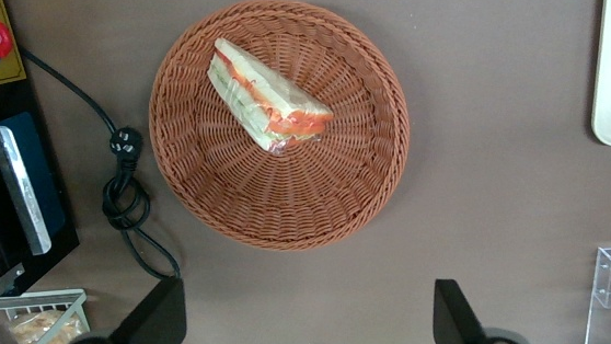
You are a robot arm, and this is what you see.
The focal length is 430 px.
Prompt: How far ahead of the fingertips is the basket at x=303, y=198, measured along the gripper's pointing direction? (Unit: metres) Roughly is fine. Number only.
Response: 0.38

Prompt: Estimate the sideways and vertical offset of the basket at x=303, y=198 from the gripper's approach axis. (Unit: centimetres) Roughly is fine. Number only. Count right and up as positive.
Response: [-4, -8]

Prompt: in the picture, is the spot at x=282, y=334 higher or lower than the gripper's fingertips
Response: lower

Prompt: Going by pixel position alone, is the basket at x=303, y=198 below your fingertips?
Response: no

